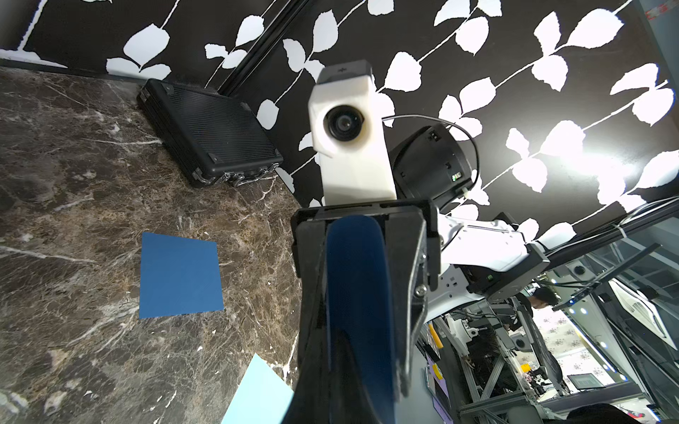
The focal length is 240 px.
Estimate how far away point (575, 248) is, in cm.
69.7
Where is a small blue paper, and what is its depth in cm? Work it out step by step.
Location: (180, 287)
Endpoints: (181, 237), (181, 313)
Apparent size = 313 − 237 = 76 px
Physical size ≈ 11.5 cm
Distance = focal length × physical size ÷ apparent size = 240 × 11.5 ÷ 76 = 36.3 cm
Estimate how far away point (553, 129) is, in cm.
63.8
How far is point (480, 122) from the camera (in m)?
0.676
